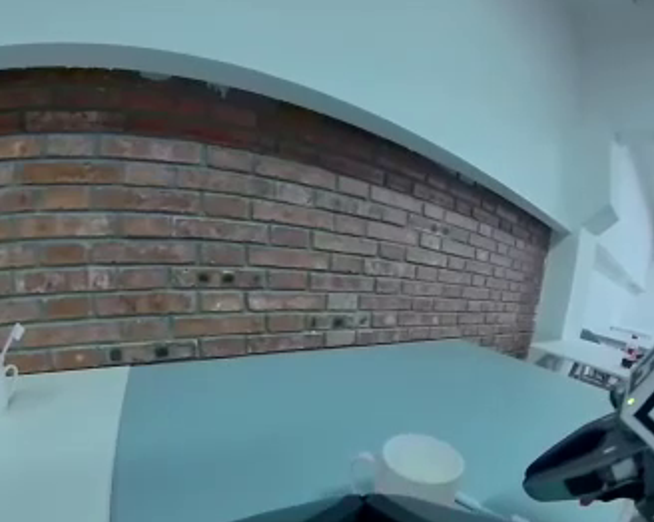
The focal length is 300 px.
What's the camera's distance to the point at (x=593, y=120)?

1.38 metres.

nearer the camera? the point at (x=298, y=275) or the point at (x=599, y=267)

The point at (x=298, y=275).

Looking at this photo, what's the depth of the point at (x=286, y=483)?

0.29 metres.

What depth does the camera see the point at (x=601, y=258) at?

2.17 metres.

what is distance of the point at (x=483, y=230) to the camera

1.22 metres.

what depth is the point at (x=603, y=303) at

2.48 metres.

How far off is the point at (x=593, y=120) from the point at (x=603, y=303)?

2.17 metres.

